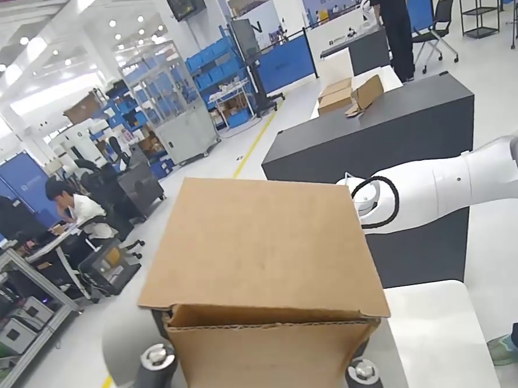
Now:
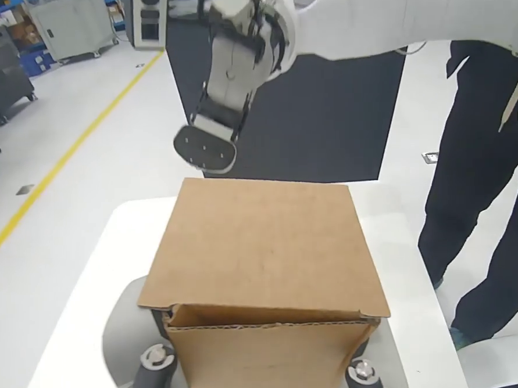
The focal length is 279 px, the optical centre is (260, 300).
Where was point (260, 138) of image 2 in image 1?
hidden
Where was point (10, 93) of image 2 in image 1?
[148, 198]
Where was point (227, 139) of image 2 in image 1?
hidden
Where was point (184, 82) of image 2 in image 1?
hidden
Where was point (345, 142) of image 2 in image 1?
hidden
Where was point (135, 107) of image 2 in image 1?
hidden
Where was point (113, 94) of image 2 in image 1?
hidden
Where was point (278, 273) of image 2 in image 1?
moved
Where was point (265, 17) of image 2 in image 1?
hidden
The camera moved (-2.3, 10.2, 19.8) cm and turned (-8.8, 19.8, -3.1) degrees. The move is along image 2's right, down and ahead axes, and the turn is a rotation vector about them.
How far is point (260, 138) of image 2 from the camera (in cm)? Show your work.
In image 1: hidden, so can't triangulate
Estimated depth ≈ 100.4 cm
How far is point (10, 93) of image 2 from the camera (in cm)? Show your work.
In image 1: (148, 198)
Lens distortion: too large to triangulate
Estimated depth ≈ 287.2 cm
